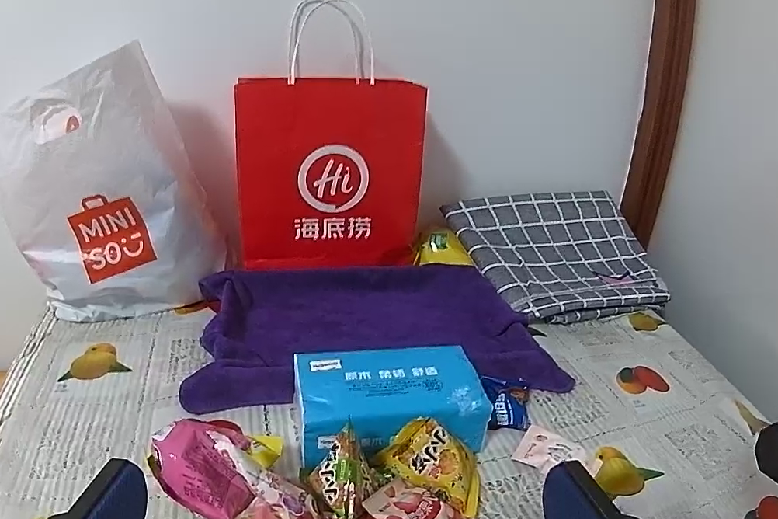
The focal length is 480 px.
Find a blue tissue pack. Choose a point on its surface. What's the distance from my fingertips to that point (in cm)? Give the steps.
Where the fingertips would meet: pixel (345, 451), depth ~ 13.1 cm
Blue tissue pack: pixel (373, 389), depth ~ 37.2 cm
Forward = object depth - fingertip depth = 37.2 - 13.1 = 24.1 cm
Right of the fingertips ~ 2.2 cm
Down from the fingertips ~ 1.4 cm
Distance = sqrt(forward**2 + right**2 + down**2) = sqrt(24.1**2 + 2.2**2 + 1.4**2) = 24.2 cm
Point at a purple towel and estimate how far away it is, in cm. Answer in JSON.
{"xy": [274, 315], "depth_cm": 56.0}
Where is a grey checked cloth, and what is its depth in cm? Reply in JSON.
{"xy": [563, 256], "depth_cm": 65.1}
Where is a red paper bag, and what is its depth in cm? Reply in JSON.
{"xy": [330, 154], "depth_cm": 51.6}
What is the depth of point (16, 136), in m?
0.38
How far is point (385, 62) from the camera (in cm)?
57.5
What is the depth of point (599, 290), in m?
0.60
